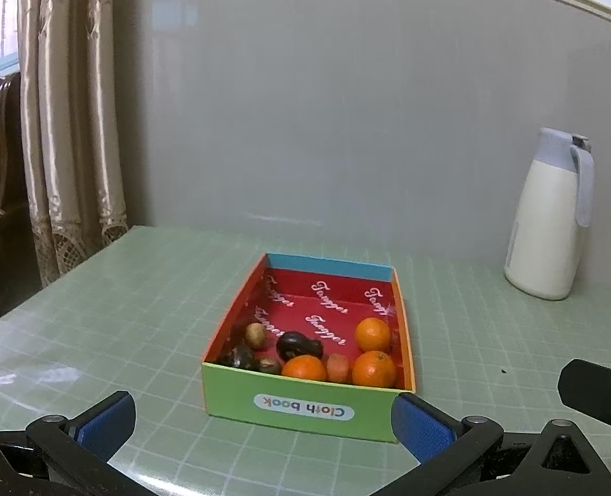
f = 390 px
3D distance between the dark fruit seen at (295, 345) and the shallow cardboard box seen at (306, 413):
7.6 centimetres
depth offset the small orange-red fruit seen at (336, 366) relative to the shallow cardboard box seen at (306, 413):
5.3 centimetres
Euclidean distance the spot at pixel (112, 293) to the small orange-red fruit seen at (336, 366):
33.3 centimetres
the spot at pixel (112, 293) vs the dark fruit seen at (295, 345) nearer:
the dark fruit seen at (295, 345)
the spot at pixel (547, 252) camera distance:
53.2 centimetres
